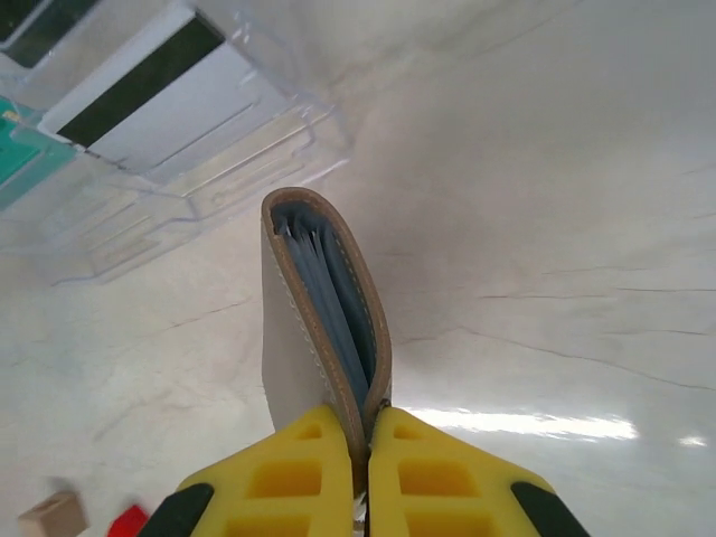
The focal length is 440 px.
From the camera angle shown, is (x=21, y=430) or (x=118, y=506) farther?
(x=21, y=430)

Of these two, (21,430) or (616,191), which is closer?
(616,191)

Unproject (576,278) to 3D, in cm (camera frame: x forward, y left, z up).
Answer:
(17.1, -8.7, -0.3)

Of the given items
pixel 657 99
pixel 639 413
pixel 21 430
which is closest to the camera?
pixel 657 99

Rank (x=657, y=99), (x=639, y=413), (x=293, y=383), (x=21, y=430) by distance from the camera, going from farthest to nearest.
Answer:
(x=21, y=430) > (x=639, y=413) > (x=657, y=99) > (x=293, y=383)

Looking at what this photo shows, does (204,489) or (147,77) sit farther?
(147,77)

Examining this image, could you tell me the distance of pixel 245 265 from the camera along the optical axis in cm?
23.6

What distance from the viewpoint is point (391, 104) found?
18.8cm

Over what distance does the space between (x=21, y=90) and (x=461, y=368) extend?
0.22m

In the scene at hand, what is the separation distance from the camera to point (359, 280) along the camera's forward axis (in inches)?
3.99

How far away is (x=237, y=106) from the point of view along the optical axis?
177 mm

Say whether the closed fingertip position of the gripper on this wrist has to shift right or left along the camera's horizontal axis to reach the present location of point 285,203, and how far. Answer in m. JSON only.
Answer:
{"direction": "left", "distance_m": 0.017}

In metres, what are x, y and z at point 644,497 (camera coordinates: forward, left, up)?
(0.175, -0.118, -0.091)

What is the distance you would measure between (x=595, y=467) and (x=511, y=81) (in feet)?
0.53

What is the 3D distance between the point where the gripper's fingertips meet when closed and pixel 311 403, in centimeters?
1.3

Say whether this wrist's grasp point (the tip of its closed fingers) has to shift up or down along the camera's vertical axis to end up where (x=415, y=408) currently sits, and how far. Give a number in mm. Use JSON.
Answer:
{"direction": "down", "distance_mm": 31}

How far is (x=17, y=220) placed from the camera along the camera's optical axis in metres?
0.31

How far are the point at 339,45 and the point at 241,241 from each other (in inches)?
4.24

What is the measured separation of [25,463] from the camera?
373 millimetres

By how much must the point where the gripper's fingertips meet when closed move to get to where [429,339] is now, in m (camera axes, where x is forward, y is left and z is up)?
(0.108, -0.033, 0.003)

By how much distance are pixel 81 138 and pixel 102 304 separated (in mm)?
145

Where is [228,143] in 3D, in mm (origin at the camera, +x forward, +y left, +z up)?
(221, 62, 64)

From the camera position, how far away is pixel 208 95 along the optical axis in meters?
0.17

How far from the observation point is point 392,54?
0.18 m

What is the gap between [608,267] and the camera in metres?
0.17

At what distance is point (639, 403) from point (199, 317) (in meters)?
0.22

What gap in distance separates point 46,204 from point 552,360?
32.4 cm
